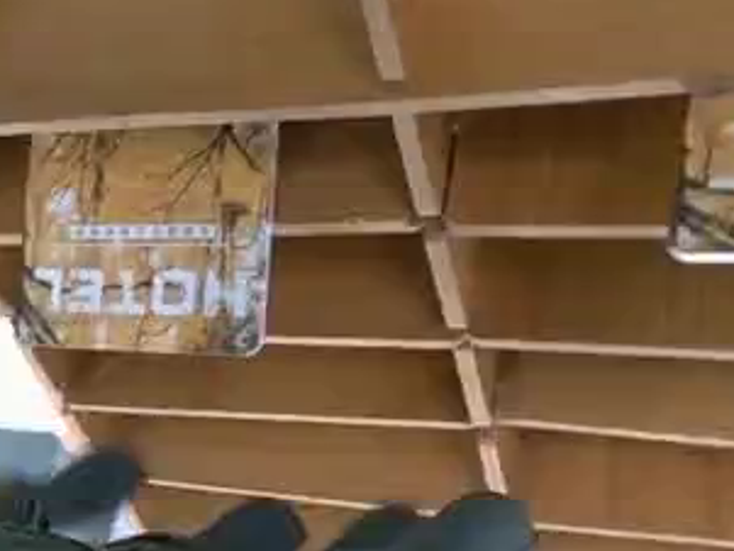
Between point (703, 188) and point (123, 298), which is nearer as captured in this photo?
point (703, 188)

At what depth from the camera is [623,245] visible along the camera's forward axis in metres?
0.189

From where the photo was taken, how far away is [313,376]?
21.8cm

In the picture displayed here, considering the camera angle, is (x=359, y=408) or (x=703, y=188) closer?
(x=703, y=188)

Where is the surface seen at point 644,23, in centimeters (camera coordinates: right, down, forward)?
(3.8, -3.5, 14.8)

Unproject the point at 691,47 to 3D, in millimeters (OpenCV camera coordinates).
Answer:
(42, -30, 144)

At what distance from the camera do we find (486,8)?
158 millimetres

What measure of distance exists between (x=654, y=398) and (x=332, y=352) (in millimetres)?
63

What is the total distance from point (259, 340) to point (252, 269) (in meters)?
0.012

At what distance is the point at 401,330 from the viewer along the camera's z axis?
190mm

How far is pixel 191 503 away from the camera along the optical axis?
9.72 inches

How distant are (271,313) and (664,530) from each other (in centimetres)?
8.8

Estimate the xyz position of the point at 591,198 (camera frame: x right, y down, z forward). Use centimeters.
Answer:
(3.4, -1.2, 16.7)

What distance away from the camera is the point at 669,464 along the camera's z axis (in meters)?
0.218

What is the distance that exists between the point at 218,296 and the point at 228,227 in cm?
1.2

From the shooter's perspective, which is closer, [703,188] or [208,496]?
[703,188]

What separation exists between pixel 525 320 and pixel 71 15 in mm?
98

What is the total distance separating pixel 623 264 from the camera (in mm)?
188

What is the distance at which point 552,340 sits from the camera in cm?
18.4

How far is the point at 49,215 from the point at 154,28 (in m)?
0.043

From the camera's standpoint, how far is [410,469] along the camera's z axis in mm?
228
